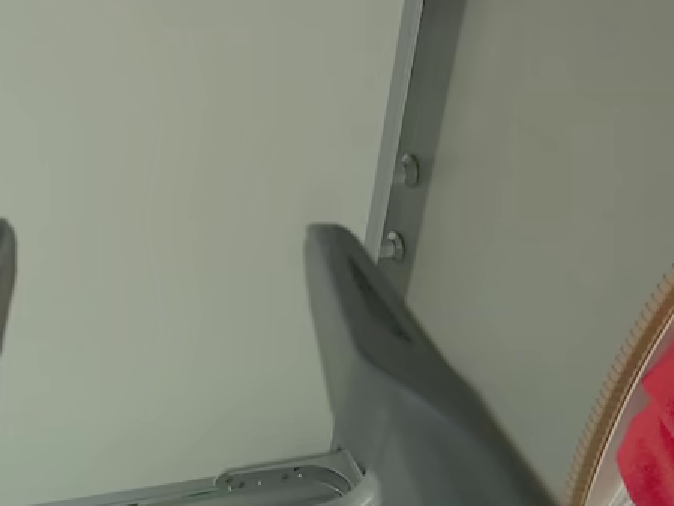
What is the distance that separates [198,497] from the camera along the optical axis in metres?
0.950

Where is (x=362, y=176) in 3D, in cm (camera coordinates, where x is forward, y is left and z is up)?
(80.7, -2.5, 8.1)

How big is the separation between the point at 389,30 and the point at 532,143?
16.4cm

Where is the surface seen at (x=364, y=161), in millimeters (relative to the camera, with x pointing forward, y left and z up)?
(797, -27, 95)

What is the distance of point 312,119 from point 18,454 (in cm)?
51.4

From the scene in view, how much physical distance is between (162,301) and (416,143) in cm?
33.7

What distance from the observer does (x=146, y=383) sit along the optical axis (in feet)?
2.764

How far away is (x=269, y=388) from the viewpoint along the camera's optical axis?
920 mm

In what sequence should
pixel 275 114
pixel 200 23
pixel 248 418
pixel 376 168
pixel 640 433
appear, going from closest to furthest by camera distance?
1. pixel 640 433
2. pixel 200 23
3. pixel 275 114
4. pixel 376 168
5. pixel 248 418

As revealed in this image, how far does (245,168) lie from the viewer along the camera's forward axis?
0.745 metres

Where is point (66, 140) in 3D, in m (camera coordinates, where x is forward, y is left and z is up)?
(0.651, 0.248, 0.103)

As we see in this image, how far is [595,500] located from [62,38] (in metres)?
0.513

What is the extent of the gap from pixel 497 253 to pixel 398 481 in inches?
28.27

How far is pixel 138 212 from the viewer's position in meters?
0.723

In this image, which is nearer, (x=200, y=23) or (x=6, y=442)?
(x=200, y=23)

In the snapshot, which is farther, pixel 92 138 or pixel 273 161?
pixel 273 161

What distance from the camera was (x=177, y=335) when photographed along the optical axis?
2.704 ft

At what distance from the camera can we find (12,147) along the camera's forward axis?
63.1 centimetres

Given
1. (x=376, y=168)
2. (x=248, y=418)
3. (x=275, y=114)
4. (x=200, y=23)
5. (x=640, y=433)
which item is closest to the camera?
(x=640, y=433)

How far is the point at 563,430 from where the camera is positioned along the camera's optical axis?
0.740 metres

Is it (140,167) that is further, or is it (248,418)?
(248,418)

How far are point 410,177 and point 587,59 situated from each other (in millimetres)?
285

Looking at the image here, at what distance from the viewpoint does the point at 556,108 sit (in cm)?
68.3
